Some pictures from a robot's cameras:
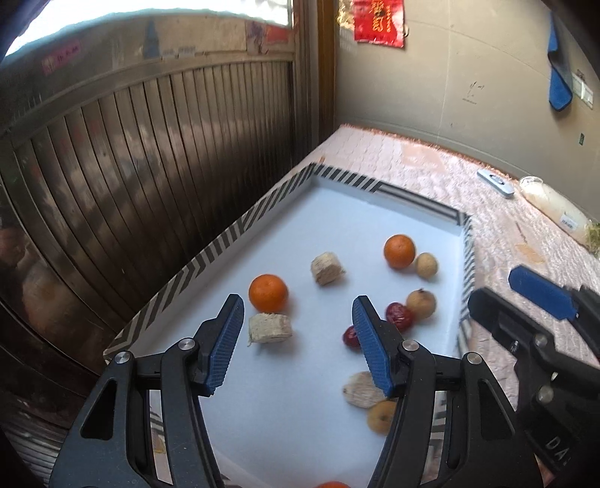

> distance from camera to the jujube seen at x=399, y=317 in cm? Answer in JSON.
{"result_cm": 16.0}
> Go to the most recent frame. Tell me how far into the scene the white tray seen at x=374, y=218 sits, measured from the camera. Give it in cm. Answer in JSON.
{"result_cm": 27.2}
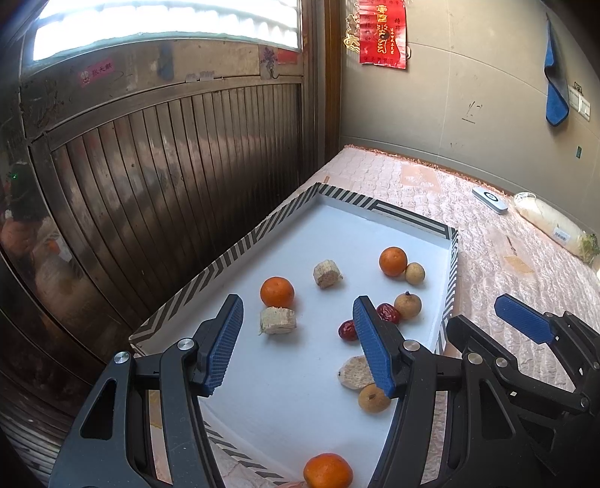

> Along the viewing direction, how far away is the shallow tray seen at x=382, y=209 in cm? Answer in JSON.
{"result_cm": 31.1}
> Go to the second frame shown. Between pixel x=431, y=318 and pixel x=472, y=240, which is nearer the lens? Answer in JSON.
{"result": "pixel x=431, y=318"}
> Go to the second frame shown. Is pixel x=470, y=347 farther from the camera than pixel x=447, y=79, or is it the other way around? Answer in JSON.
{"result": "pixel x=447, y=79"}
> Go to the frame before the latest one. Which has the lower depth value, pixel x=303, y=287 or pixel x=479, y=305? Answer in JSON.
{"result": "pixel x=479, y=305"}
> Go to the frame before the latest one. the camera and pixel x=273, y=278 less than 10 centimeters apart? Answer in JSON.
{"result": false}
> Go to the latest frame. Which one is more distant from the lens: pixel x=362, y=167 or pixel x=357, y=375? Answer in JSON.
{"result": "pixel x=362, y=167"}
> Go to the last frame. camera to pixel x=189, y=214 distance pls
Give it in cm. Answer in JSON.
{"result_cm": 34.1}
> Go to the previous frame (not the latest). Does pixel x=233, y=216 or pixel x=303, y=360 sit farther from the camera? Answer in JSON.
{"result": "pixel x=233, y=216"}
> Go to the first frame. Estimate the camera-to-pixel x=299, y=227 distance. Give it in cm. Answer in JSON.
{"result_cm": 26.2}
